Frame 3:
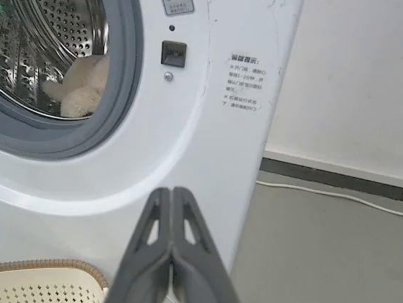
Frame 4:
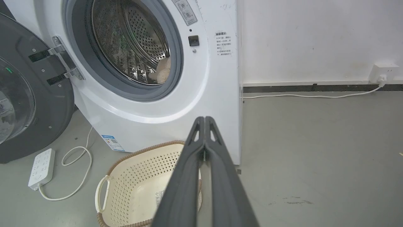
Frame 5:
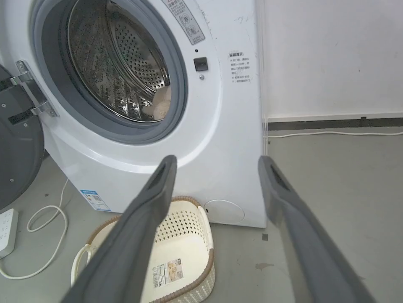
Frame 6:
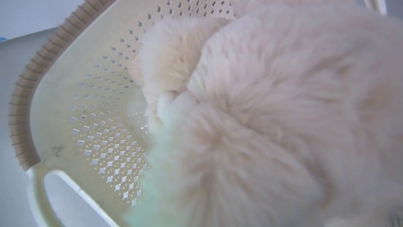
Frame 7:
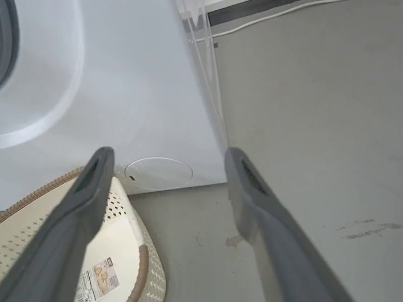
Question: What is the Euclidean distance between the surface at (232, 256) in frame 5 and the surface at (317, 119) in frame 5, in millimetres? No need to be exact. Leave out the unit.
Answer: 668

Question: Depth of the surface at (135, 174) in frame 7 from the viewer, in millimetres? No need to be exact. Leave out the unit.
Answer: 458

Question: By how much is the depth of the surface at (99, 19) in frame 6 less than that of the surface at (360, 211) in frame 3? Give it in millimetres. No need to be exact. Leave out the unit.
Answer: 767

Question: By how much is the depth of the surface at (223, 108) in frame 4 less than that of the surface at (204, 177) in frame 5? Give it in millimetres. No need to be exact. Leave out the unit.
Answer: 76

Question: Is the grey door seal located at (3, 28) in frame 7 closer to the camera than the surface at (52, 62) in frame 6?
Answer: Nope

